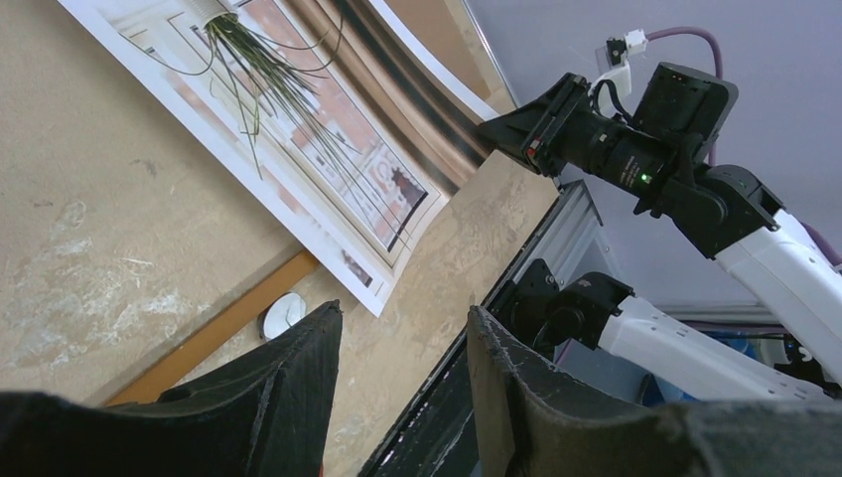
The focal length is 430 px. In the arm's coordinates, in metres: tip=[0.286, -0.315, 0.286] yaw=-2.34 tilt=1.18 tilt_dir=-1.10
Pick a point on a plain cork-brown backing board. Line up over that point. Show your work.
Plain cork-brown backing board: at (159, 378)
Going straight down, the gripper lands at: (216, 324)
Error right in the image ~ -0.036 m
Error up in the image ~ -0.040 m
Image right, in the arm's axes = (cos(yaw), sin(yaw)) = (cos(-2.34), sin(-2.34)) = (-0.696, -0.718)
Image up, in the arm's axes = (-sin(yaw), cos(yaw)) = (0.718, -0.696)
Move = error right * image right + error up * image up = -0.036 * (-0.696, -0.718) + (-0.040) * (0.718, -0.696) = (-0.004, 0.054) m
Target = tip + move = (0.286, -0.315) + (-0.004, 0.054) = (0.282, -0.261) m
Distance to move = sqrt((-0.004)**2 + 0.054**2) = 0.054 m
Already lined up (within 0.02 m)? 0.054 >= 0.02, so no
